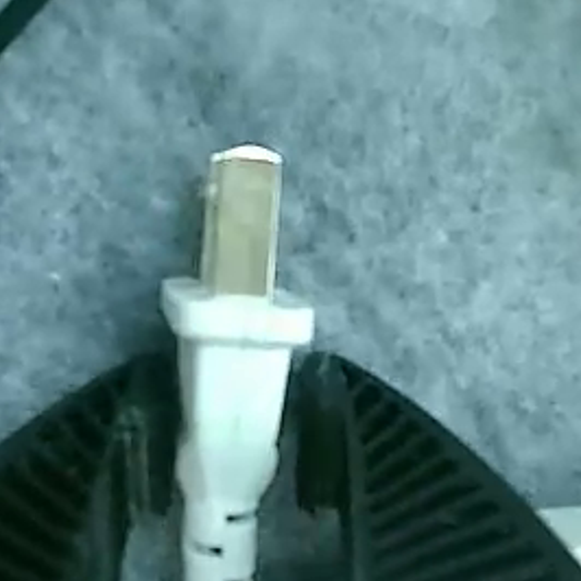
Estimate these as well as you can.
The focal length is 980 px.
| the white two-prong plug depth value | 10.6 cm. |
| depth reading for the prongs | 10.6 cm. |
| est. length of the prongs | 1.6 cm. |
